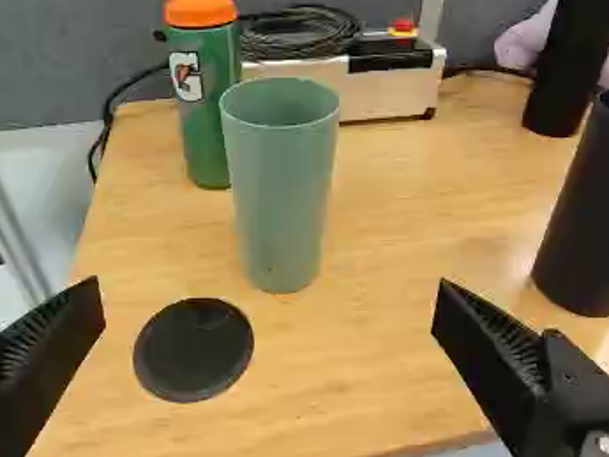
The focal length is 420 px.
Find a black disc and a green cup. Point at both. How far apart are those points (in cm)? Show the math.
Black disc: pixel (193, 348), depth ≈ 33.0 cm
Green cup: pixel (292, 180), depth ≈ 29.4 cm
Gap in the image plane ≈ 15.1 cm
Depth gap = 33.0 - 29.4 = 3.6 cm
Distance = sqrt(gap in the image plane^2 + depth gap^2) = sqrt(15.1^2 + 3.6^2) = 15.5 cm
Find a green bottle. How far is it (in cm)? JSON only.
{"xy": [202, 18], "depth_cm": 40.0}
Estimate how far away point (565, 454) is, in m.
0.10
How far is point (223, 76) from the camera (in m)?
0.44
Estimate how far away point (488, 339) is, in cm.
13.9
